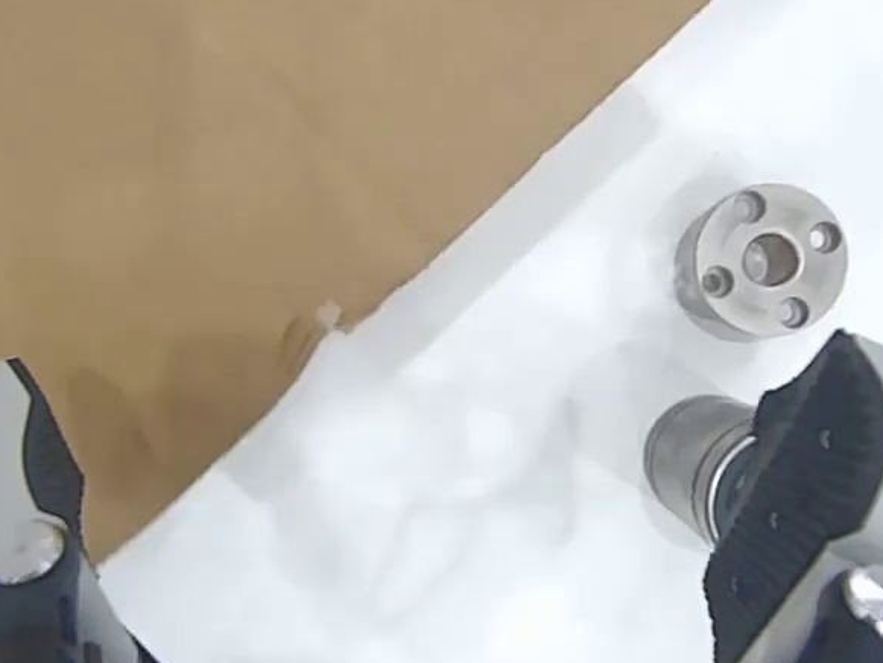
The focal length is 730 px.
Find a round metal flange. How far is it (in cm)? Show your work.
Location: (763, 262)
Edges: (675, 262), (845, 262)
Apparent size = 845 - 675 = 170 px
Actual size: about 6.3 cm
Depth = focal length * actual size / apparent size = 730 * 6.3 / 170 = 27.1 cm
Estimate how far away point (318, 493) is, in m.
0.305
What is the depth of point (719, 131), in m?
0.287
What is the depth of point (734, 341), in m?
0.288
